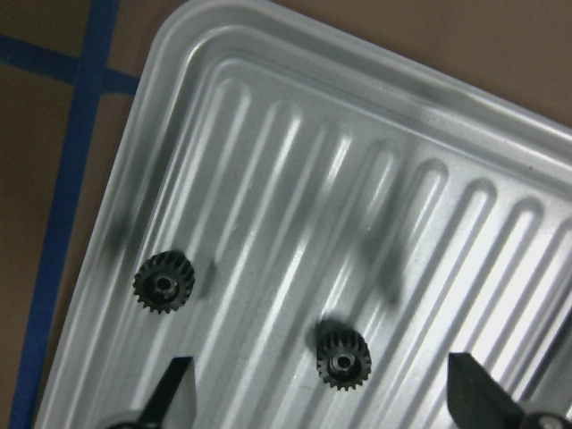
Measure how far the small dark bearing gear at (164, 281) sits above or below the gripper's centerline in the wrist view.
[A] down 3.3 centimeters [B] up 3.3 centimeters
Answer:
[B]
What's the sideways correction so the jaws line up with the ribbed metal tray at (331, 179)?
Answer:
right 0.5 centimeters
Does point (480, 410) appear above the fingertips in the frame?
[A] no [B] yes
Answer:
[A]
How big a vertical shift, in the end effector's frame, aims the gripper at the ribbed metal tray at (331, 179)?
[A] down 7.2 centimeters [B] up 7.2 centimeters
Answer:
[B]
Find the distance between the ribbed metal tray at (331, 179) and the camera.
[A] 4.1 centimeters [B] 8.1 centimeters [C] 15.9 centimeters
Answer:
[C]
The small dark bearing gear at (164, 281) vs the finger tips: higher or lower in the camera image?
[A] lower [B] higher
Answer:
[B]
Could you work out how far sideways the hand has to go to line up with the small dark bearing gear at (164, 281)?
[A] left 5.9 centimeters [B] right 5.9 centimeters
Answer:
[A]
